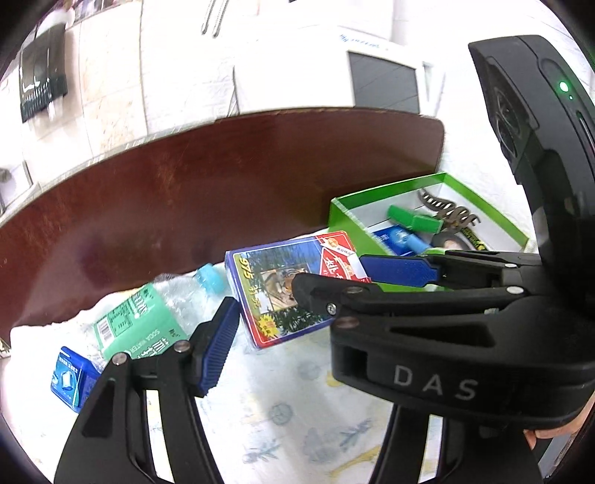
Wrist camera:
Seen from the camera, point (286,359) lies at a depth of 18.4cm.
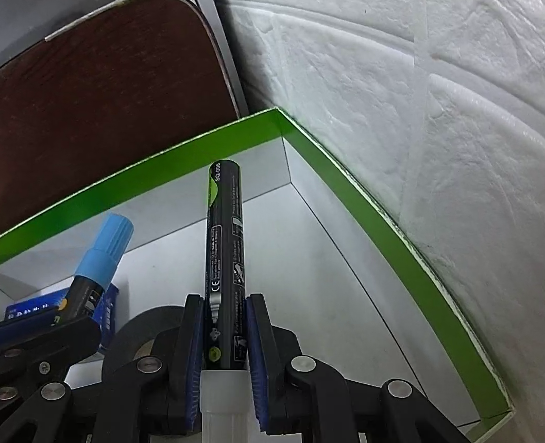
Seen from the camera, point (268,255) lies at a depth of 20.4cm.
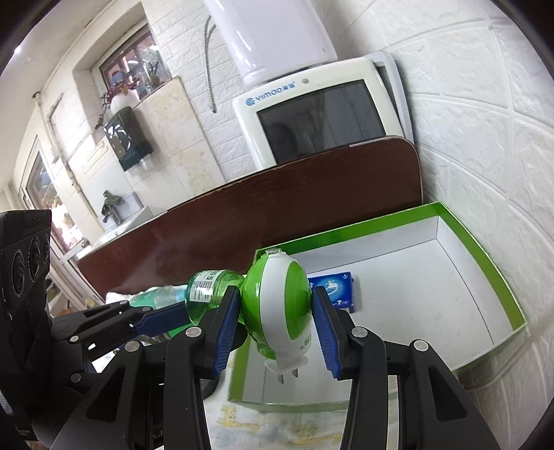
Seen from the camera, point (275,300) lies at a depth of 10.3cm.
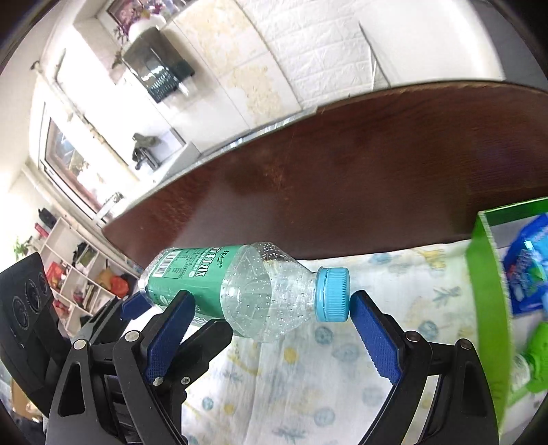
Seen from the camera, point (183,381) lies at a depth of 7.5cm.
